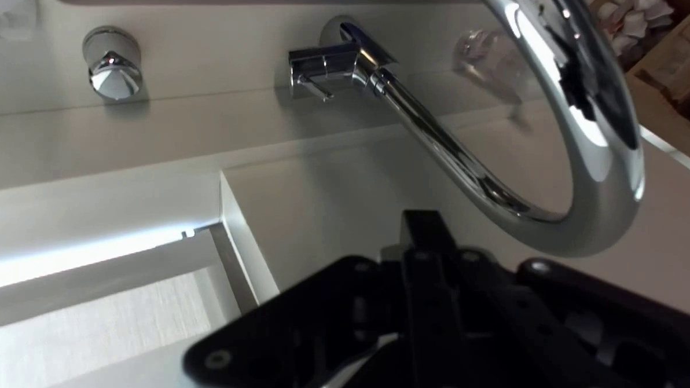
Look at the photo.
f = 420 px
From where the picture was taken, the lever at pixel column 316, row 87 is about 17 inches away.
Measured in 3D, the distance from pixel column 375, row 218 to the lever at pixel column 316, row 87 is 6 inches.
Taking pixel column 235, row 152 as the reference, pixel column 392, row 36 is farther away by 5 inches.
Seen from the camera, of pixel column 162, row 57 and pixel column 580, row 132 the further one is pixel column 162, row 57.
